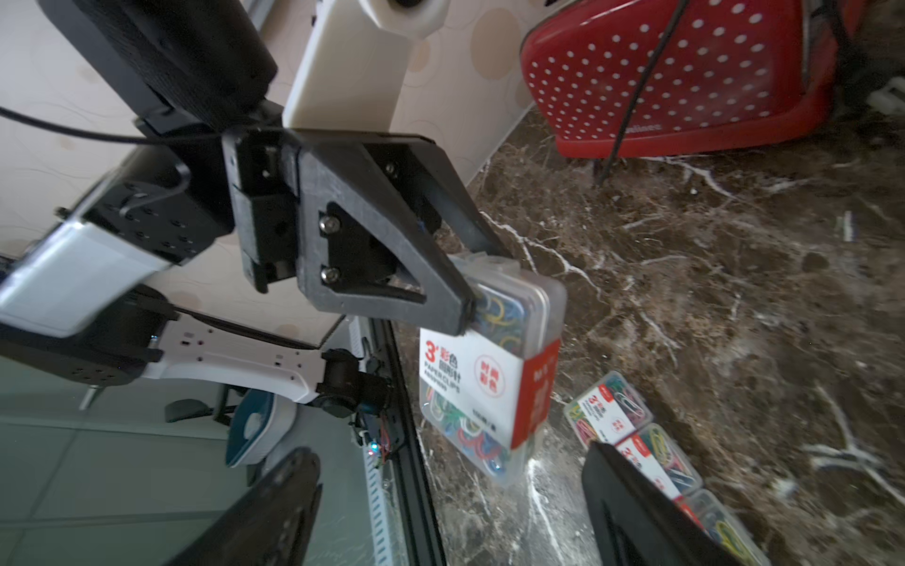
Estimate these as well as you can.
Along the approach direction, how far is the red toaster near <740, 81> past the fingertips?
around 10.1 in
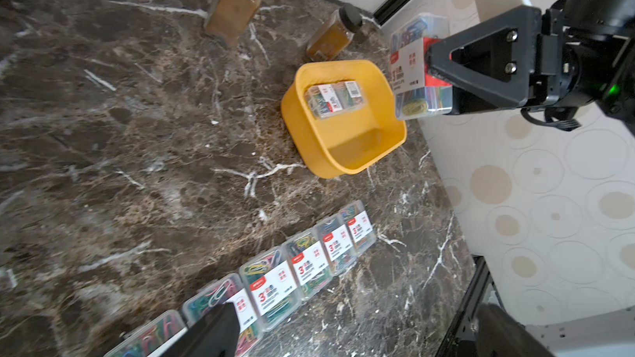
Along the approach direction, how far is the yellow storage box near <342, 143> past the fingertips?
around 14.8 in
